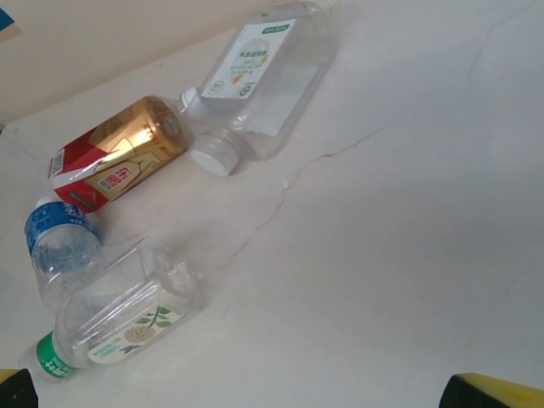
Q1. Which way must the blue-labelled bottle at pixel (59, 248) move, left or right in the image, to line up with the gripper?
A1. right

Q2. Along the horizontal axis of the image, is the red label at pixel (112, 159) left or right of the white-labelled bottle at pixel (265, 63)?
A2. left

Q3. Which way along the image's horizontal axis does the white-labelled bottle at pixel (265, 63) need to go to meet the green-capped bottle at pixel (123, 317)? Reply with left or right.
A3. left

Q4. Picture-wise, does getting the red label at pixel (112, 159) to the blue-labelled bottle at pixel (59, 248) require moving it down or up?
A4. down

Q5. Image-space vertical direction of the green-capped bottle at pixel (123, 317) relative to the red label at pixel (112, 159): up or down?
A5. down

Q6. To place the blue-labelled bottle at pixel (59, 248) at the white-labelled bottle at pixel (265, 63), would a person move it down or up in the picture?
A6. up

